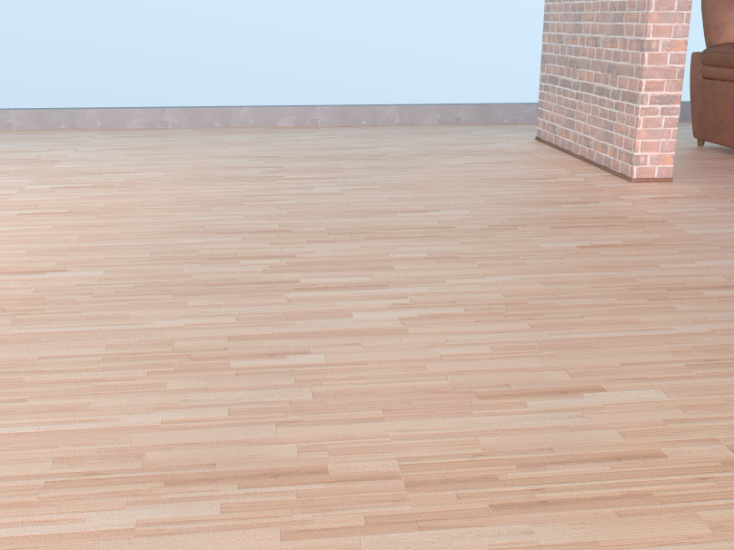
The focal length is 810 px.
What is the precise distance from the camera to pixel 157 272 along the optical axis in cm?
247

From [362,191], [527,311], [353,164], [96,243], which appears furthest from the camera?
[353,164]

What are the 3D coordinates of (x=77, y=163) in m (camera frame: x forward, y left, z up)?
(4.27, 1.54, 0.59)

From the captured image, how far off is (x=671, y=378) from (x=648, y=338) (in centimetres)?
23

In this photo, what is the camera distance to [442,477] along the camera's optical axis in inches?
54.5

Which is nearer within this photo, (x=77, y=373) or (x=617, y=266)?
(x=77, y=373)

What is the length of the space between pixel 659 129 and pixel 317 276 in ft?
7.00

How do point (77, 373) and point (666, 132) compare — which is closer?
point (77, 373)

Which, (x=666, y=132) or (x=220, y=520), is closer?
(x=220, y=520)

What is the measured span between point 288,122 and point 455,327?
13.0 feet

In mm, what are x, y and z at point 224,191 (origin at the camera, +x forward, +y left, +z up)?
(3619, 641, 379)

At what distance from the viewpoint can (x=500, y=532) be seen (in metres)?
1.24

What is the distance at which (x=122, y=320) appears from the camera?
6.83 feet

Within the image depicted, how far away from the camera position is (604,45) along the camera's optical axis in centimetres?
408

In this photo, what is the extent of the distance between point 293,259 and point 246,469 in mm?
1268

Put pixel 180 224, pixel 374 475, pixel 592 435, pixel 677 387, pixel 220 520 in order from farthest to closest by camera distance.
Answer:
pixel 180 224, pixel 677 387, pixel 592 435, pixel 374 475, pixel 220 520

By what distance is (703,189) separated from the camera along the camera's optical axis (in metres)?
3.69

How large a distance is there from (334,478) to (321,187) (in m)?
2.45

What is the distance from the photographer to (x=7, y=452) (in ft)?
4.78

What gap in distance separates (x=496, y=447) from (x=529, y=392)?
0.82ft

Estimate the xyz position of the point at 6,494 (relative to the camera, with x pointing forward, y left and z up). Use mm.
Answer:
(1331, 593, -361)

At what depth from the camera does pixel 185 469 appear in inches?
55.3

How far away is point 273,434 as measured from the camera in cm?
152
